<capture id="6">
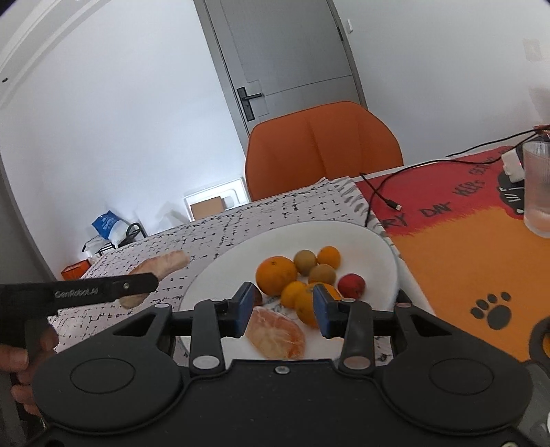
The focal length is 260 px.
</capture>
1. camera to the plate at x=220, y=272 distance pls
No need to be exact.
About 29 centimetres.
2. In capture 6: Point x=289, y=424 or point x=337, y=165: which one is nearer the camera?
Point x=289, y=424.
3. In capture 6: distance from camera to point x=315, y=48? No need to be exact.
About 139 centimetres.
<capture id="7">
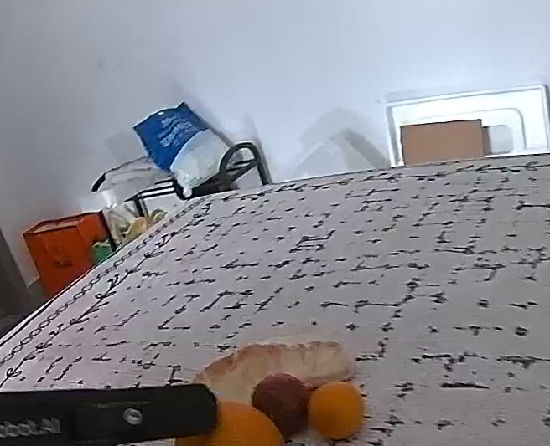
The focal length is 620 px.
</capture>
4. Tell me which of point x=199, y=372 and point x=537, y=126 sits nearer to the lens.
Point x=199, y=372.
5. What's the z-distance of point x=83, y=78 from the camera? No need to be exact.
About 232 centimetres.
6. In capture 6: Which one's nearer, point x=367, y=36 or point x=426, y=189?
Point x=426, y=189.
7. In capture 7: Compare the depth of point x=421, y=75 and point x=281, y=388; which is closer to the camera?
Point x=281, y=388.
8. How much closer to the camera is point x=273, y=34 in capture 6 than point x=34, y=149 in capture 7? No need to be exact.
125 centimetres.
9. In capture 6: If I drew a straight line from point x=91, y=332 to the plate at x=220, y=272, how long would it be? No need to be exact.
About 25 centimetres.
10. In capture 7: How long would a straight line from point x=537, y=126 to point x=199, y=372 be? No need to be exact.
About 152 centimetres.
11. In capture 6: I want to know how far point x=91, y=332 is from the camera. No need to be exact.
About 29 centimetres.
